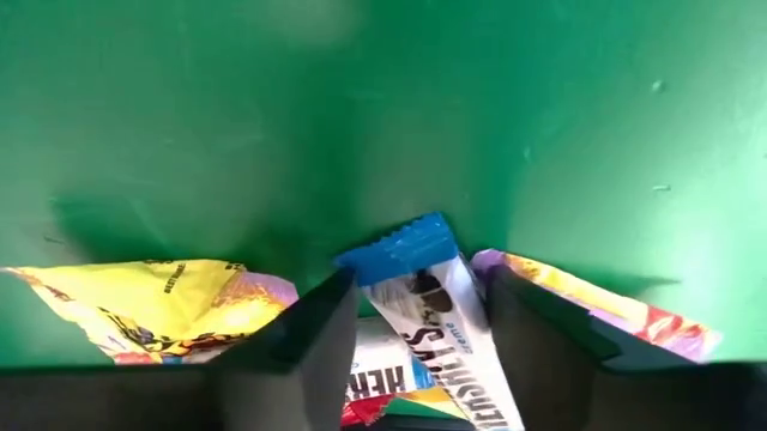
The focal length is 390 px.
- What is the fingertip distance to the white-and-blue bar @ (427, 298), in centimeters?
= 1.4
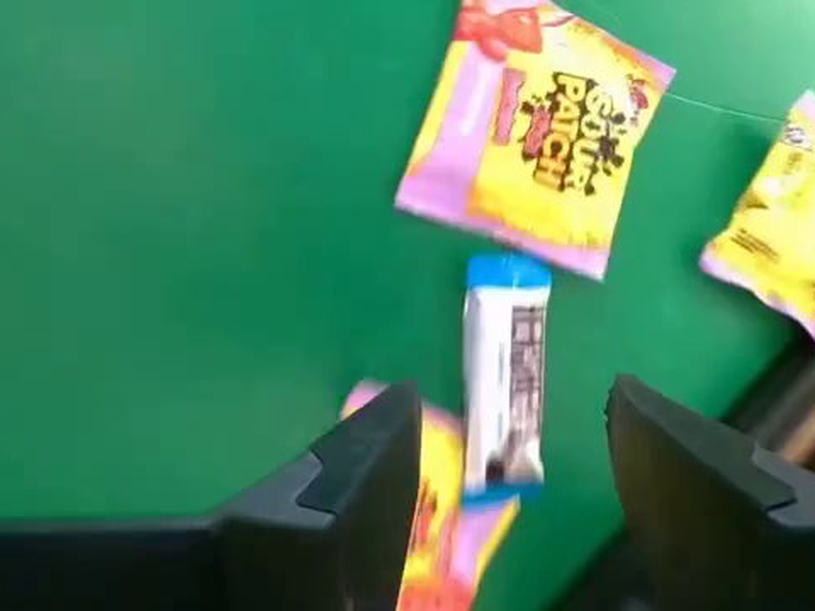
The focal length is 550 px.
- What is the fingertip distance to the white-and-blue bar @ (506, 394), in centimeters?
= 9.4
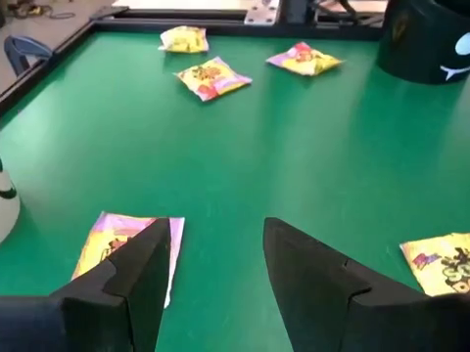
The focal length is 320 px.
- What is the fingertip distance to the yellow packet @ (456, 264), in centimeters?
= 21.6
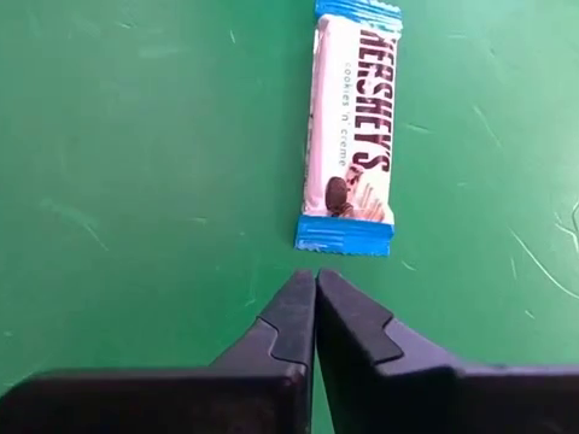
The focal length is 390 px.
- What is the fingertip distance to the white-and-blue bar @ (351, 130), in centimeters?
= 5.3
